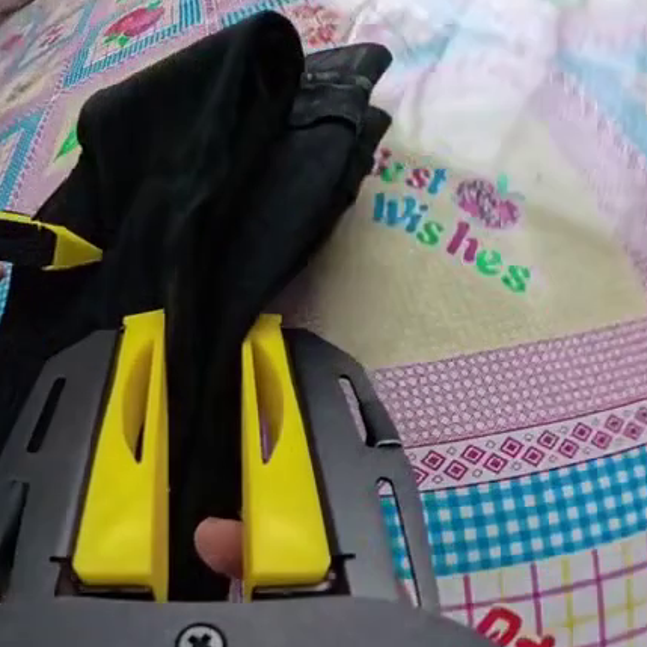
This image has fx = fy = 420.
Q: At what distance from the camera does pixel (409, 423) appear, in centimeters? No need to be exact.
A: About 24 cm.
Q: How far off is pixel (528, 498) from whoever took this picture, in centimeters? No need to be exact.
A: About 21 cm.
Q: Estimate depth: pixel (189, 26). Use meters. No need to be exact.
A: Maybe 0.51 m.
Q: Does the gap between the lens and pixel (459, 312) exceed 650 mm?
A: no
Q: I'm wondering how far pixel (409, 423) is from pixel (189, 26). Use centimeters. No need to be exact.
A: They're about 61 cm apart.
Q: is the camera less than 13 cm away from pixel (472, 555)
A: no
